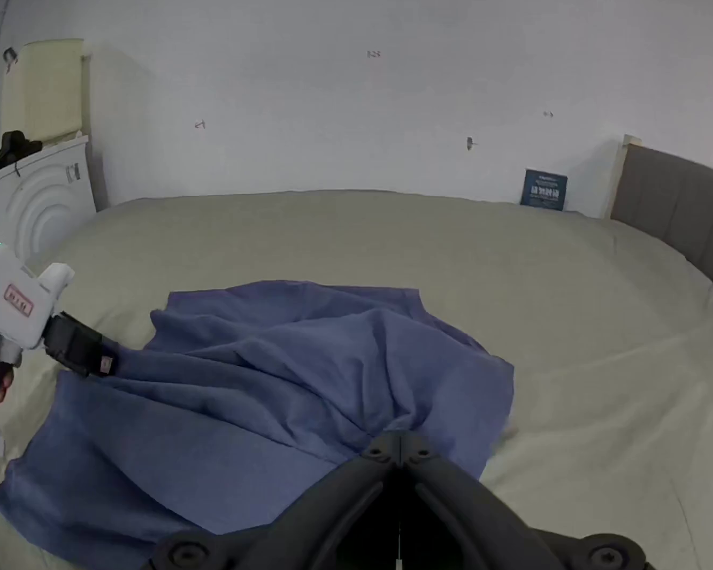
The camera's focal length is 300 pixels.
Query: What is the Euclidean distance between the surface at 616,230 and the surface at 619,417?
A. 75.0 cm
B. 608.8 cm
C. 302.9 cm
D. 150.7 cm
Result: A
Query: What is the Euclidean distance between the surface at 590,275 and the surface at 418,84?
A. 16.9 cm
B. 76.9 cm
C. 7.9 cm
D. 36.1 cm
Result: B
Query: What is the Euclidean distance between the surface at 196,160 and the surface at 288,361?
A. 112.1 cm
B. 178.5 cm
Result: A
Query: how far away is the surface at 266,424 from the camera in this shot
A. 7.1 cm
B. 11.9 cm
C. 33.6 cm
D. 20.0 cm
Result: D
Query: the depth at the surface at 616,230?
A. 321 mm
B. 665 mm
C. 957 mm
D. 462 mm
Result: B
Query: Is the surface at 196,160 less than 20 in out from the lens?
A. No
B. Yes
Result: A
